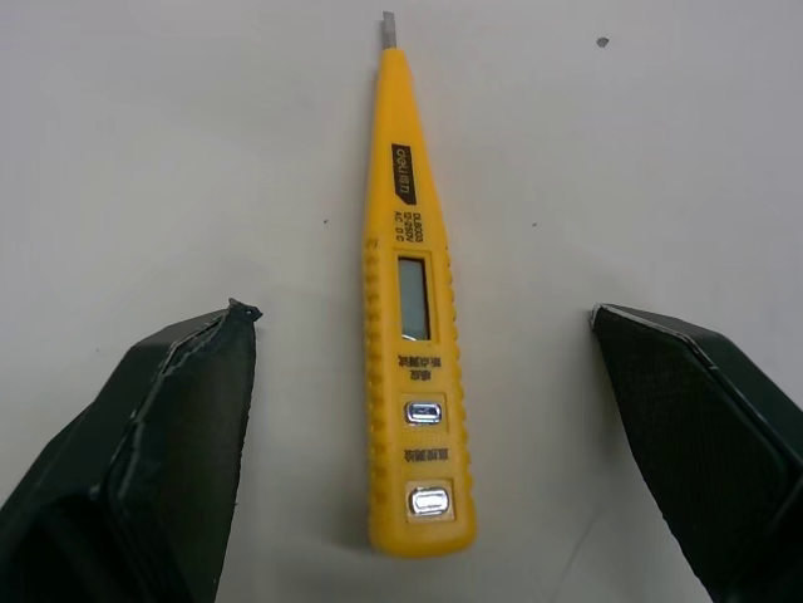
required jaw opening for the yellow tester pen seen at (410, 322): 1.7 cm
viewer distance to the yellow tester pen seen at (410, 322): 9.1 cm
